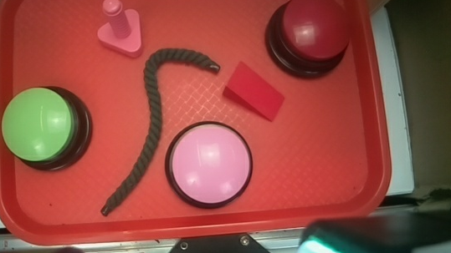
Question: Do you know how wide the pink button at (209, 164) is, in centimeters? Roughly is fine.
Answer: 8

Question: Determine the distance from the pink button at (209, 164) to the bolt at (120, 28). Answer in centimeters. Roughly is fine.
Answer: 16

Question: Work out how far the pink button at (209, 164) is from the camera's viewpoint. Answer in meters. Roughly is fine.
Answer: 0.25

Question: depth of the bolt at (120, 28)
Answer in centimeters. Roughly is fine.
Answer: 27

